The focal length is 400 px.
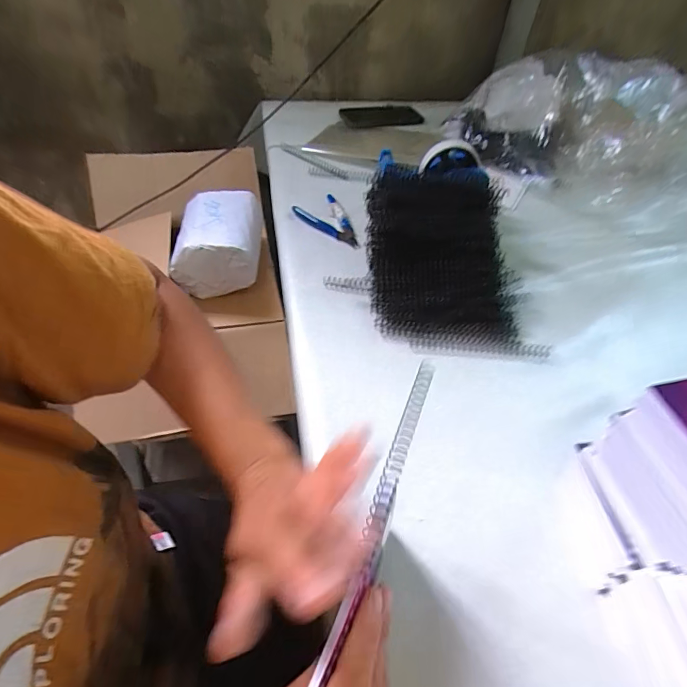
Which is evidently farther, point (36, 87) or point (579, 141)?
point (36, 87)

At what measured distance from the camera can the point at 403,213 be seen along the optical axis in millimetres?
470

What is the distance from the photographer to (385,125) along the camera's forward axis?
852mm

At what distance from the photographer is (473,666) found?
255mm

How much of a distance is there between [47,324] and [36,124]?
104.4 cm

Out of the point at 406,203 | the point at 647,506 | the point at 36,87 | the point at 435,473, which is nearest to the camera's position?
the point at 647,506

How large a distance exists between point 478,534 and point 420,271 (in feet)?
0.900

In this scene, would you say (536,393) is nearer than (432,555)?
No

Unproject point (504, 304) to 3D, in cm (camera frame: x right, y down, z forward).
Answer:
(18.4, -4.5, 46.4)

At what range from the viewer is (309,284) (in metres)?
0.499

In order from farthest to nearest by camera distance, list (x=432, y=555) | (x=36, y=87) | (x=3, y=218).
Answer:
(x=36, y=87)
(x=432, y=555)
(x=3, y=218)

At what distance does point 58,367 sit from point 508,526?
338mm

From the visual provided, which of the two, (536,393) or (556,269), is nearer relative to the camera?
(536,393)

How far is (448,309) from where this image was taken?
0.453 metres

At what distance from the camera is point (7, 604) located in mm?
186

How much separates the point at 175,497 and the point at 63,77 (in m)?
0.968

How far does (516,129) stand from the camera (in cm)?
72.9

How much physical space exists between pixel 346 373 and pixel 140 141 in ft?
3.136

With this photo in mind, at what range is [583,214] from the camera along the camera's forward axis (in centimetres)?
63.9

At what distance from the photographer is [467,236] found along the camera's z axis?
48.1 centimetres

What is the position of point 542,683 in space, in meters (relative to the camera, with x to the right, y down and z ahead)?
(0.123, 0.210, 0.250)

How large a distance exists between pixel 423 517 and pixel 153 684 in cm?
23.2

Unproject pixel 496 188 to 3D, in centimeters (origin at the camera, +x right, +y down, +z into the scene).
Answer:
(19.1, -19.3, 50.3)
